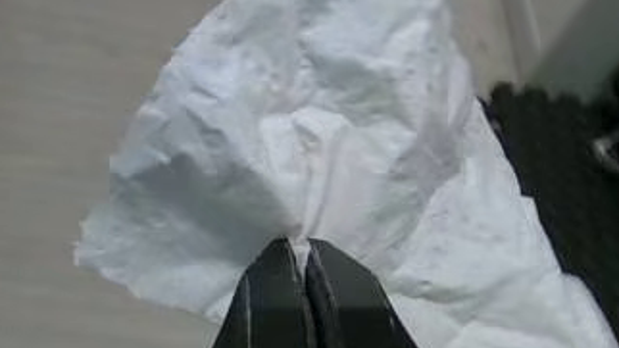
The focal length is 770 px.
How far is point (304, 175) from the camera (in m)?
0.115
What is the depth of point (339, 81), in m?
0.123
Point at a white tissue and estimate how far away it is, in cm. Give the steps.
Position in the image: (316, 110)
Endpoints: (186, 40), (614, 344)
Size in pixels = √((614 - 186)² + (344 - 40)²) = 525 px
Physical size ≈ 9.2 cm
Depth = focal length · physical size / size in pixels = 770 · 9.2 / 525 = 13.5 cm
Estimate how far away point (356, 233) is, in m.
0.120
